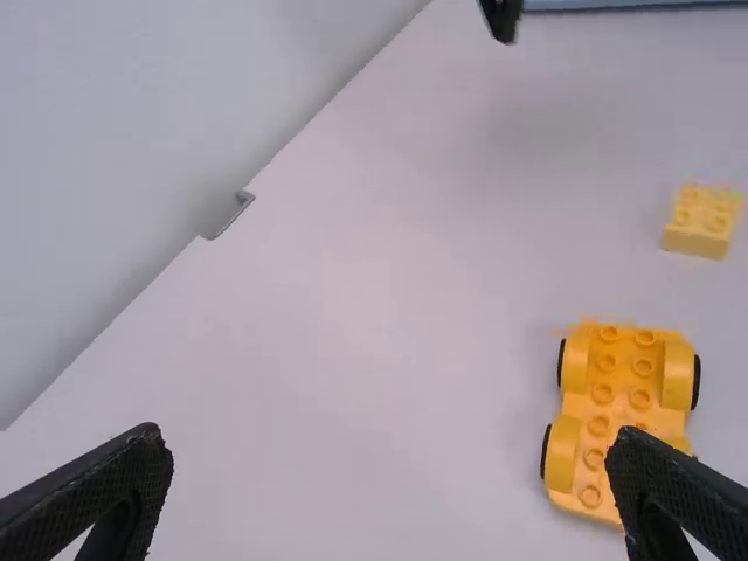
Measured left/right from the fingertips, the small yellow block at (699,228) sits 18 cm right.
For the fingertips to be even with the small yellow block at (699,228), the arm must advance 17 cm.
